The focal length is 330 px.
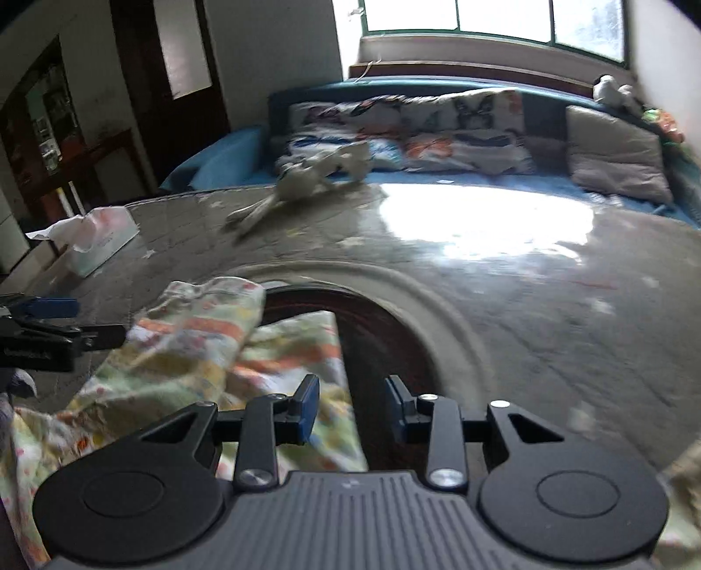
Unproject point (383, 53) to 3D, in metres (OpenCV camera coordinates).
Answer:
(0.221, -1.673, 1.695)

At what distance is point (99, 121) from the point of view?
1764 millimetres

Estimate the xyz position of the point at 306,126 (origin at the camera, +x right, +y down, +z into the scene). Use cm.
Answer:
(-22.5, -89.0, 146.0)

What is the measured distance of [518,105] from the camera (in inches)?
46.12

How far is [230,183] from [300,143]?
0.387 metres

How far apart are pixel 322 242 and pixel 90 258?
0.358 meters

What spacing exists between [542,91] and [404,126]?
773mm

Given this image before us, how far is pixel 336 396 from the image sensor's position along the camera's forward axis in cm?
20.0

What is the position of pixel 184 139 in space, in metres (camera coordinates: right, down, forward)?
(-1.290, -1.275, 2.055)

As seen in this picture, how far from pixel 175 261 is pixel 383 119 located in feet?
4.406

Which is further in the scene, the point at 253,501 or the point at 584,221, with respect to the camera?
the point at 584,221

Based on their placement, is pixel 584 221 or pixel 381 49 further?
pixel 381 49

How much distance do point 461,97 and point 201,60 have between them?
6.212ft

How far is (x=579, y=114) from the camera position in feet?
3.495

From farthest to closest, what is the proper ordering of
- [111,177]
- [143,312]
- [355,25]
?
[111,177] → [355,25] → [143,312]

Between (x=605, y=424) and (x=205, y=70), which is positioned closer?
(x=605, y=424)

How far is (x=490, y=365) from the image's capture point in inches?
7.97

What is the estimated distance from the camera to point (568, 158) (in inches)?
47.69

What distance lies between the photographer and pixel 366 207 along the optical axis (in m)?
0.383

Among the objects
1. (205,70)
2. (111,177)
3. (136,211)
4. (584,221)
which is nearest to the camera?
(584,221)

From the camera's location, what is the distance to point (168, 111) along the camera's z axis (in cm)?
193.3

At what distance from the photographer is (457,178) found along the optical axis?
46.78 inches

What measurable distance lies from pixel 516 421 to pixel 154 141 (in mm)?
2830
